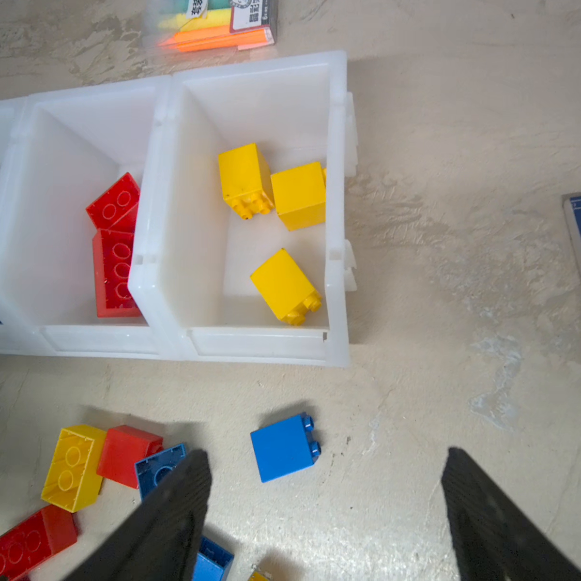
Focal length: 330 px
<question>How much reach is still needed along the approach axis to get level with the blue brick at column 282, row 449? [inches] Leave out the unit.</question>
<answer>3.6</answer>
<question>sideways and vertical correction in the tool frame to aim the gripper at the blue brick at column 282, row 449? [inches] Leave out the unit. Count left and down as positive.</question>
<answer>(1.1, 4.2)</answer>
